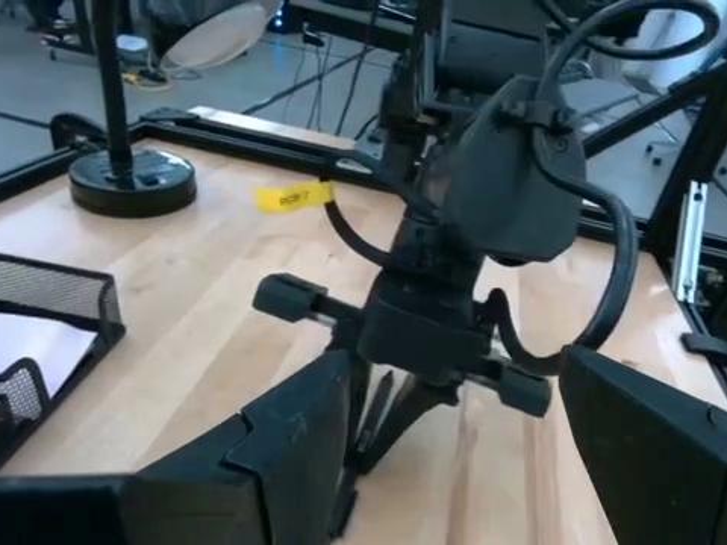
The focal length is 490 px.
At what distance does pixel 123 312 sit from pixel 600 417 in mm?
403

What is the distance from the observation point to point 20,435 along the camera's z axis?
0.989 feet

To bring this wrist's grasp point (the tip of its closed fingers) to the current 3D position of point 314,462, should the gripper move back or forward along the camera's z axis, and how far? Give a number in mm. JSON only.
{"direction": "back", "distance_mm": 28}

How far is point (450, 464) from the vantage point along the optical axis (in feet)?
1.041

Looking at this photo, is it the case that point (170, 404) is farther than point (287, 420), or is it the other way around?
point (170, 404)

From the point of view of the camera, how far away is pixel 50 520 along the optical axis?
0.038 m

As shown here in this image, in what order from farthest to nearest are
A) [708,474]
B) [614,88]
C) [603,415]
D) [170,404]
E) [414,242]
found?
[614,88]
[170,404]
[414,242]
[603,415]
[708,474]

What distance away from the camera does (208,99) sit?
12.129ft

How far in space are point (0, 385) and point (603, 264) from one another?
0.577 meters

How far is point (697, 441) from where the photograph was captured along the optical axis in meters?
0.059

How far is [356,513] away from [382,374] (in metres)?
0.101

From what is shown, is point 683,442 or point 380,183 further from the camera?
point 380,183

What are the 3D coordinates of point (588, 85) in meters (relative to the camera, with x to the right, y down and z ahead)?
(0.581, -0.483, 1.218)

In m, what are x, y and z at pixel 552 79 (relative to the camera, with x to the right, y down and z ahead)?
(0.084, -0.086, 0.211)

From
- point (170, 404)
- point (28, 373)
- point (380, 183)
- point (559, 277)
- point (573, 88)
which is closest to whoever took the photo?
point (28, 373)

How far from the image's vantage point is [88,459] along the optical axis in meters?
0.298

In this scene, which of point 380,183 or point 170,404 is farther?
point 380,183

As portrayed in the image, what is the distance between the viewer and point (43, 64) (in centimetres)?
398.7

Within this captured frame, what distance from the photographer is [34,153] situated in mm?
2715

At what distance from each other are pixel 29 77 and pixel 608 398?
4528 millimetres

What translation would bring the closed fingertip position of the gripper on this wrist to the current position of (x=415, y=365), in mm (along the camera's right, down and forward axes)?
(7, 26, 135)

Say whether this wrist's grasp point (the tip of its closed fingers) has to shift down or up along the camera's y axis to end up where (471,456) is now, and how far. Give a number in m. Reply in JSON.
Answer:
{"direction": "down", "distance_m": 0.104}

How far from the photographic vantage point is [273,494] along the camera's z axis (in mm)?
64

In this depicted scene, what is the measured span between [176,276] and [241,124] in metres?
0.436

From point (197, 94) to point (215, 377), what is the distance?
380.1 cm

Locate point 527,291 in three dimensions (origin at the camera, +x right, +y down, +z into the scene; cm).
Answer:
(17.5, 2.0, 50.7)

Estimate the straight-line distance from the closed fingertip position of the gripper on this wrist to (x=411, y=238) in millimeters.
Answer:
152
